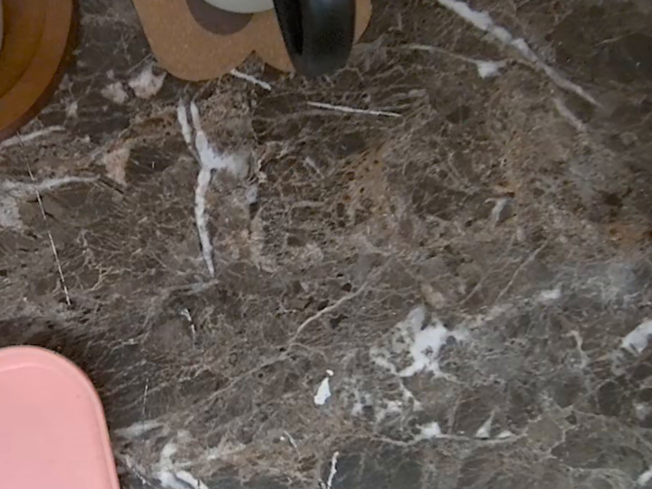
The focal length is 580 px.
How far is pixel 558,20 from me, looking through this camera? In millimeters, please.
Answer: 287 millimetres
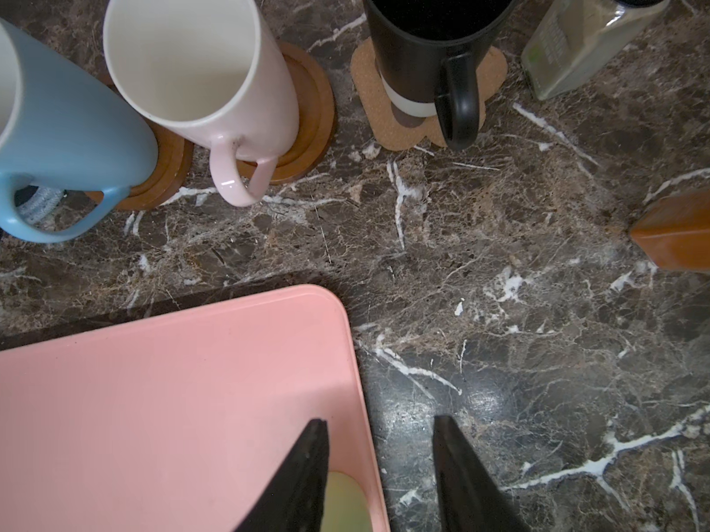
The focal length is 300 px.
How far is the paw coaster at pixel 372,87 from me, looking through this camera? In millimeters, please.
Answer: 247 millimetres
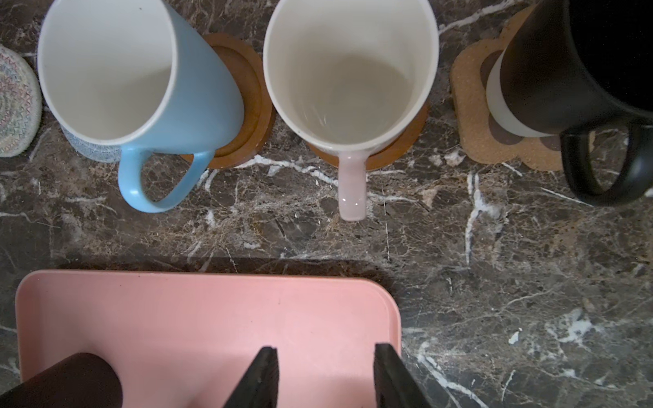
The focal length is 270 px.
How far is the paw-shaped coaster at pixel 474,101 from me, looking through this camera? In millimeters, please.
Answer: 217 millimetres
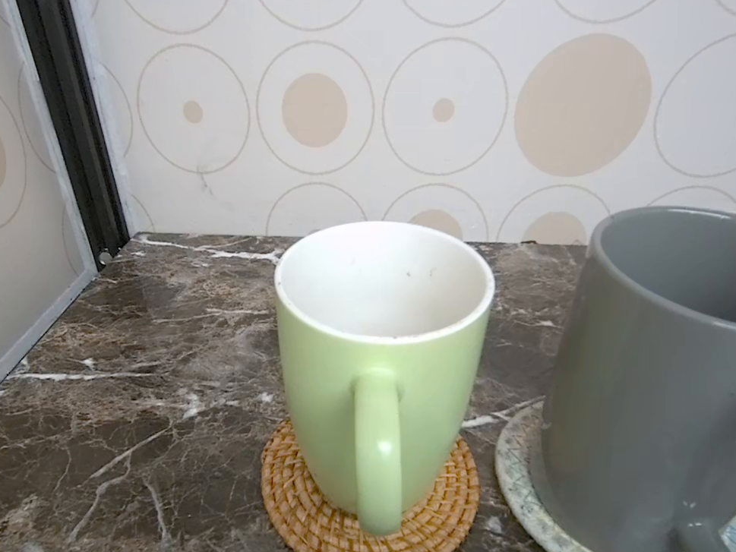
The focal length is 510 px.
How far is the green cup at pixel 380,367 from me, looking through this camera? In millimeters, please.
Answer: 166 millimetres
